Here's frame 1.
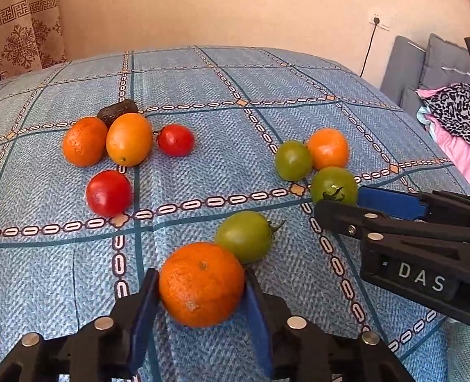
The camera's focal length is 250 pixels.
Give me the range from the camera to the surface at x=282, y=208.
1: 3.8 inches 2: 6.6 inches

2: 6.6 inches

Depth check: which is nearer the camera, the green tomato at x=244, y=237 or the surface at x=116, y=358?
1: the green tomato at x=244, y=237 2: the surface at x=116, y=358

2: the surface at x=116, y=358

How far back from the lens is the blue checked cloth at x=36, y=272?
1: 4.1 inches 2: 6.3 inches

1: 4.1 inches

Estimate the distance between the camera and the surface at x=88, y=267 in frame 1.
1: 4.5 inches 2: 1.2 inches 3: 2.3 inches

1: 4.5 inches

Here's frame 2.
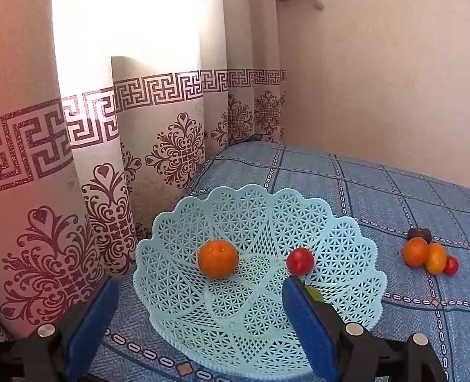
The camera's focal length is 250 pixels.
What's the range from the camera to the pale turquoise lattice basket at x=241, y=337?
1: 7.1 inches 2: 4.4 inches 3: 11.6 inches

1: 7.1 inches

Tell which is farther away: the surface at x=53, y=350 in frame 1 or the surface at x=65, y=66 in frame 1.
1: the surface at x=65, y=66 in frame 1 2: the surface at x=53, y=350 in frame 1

1: the surface at x=65, y=66 in frame 1

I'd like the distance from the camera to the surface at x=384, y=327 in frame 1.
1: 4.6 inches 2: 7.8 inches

1: 4.6 inches

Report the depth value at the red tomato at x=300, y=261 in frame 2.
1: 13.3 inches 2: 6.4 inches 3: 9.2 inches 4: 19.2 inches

3: 9.2 inches

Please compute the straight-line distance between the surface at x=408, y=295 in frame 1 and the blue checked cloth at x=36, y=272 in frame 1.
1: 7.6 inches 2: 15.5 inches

1: 7.6 inches

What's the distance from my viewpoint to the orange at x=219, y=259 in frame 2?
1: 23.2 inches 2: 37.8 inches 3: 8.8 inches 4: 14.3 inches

3: 8.8 inches

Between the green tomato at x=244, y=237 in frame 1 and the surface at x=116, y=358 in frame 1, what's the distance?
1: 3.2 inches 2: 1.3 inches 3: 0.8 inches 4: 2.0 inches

1: 3.2 inches

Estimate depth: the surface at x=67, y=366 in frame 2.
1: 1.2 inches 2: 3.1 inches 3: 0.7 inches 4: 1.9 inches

4: 1.9 inches

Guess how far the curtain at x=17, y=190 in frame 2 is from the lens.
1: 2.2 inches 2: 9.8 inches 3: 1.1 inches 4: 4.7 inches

4: 4.7 inches

